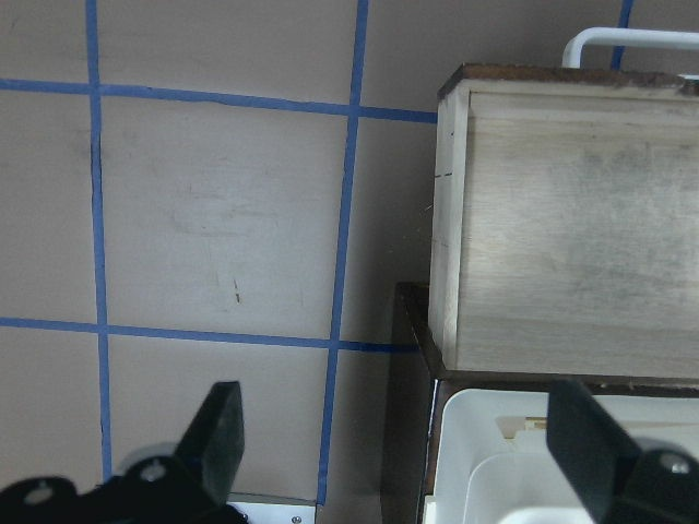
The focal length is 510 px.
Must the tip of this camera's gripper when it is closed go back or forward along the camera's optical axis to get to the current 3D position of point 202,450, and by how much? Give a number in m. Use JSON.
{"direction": "back", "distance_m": 0.049}

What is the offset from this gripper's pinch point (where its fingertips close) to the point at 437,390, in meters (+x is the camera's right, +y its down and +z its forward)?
(0.039, 0.044, 0.165)

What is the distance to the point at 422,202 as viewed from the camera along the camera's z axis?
50.2 cm

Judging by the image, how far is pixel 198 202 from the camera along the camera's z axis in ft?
1.630

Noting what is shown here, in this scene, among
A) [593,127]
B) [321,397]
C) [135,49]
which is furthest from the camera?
[321,397]

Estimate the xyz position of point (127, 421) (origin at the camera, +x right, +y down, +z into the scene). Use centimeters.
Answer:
(-25.0, 17.5, 55.2)

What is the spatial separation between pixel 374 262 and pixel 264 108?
0.181m

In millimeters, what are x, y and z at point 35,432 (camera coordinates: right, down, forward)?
(-351, 188, 553)

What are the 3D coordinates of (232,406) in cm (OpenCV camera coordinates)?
(-3.3, 3.8, 13.3)

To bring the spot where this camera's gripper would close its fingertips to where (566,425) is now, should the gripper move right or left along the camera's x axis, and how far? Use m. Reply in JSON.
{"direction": "right", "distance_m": 0.041}

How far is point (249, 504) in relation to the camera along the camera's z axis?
0.575 metres

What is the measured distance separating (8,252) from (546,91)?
51.0 cm

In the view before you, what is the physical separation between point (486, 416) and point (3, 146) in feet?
1.608

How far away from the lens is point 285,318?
1.733ft

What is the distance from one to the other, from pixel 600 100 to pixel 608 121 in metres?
0.038

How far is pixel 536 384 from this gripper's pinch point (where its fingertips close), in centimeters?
19.4

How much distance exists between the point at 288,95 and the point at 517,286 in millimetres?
268

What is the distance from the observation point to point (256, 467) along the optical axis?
569 millimetres

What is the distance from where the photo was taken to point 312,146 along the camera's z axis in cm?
48.7

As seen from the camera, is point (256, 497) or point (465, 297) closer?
point (465, 297)

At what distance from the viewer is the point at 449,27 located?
464mm

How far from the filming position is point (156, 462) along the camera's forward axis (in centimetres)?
10.2

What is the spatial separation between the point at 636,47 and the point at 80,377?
0.643 meters

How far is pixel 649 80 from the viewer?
0.315 meters

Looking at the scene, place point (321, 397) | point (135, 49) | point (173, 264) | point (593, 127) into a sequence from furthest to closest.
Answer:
point (321, 397) → point (173, 264) → point (135, 49) → point (593, 127)

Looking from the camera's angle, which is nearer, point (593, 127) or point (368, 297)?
point (593, 127)
